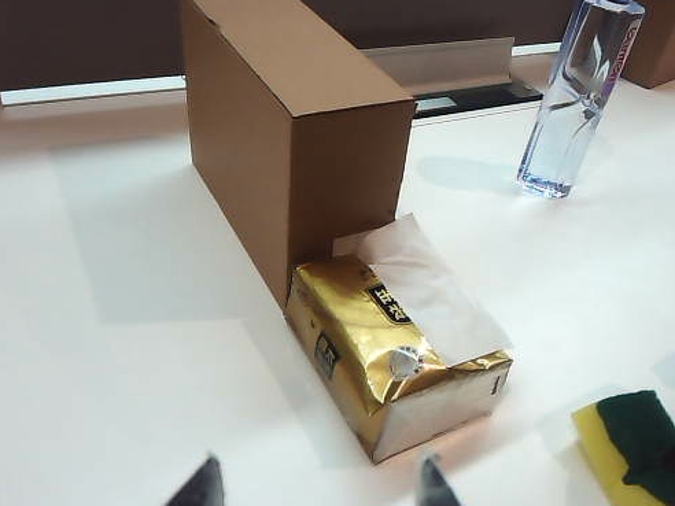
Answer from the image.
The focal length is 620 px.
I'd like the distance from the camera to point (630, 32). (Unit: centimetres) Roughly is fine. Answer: Roughly 55 cm.
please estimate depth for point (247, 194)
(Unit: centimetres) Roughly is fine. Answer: Roughly 50 cm.
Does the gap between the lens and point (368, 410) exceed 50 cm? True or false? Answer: False.
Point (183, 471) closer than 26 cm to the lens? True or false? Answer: False.
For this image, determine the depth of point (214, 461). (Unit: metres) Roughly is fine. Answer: Roughly 0.37 m.
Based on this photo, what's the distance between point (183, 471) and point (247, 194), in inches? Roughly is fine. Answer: Roughly 8 in.
